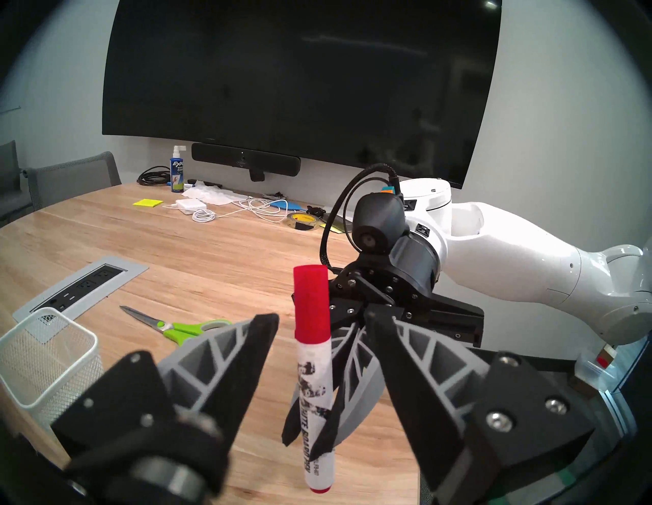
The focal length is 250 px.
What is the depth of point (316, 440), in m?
0.113
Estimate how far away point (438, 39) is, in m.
0.706
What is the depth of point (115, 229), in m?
0.582
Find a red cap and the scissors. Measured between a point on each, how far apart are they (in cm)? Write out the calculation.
Red cap: pixel (311, 306), depth ≈ 10.7 cm
Scissors: pixel (177, 332), depth ≈ 32.1 cm
Gap in the image plane ≈ 21.7 cm
Depth gap = 32.1 − 10.7 = 21.4 cm
Total distance = √(gap in the image plane² + depth gap²) = √(21.7² + 21.4²) = 30.5 cm
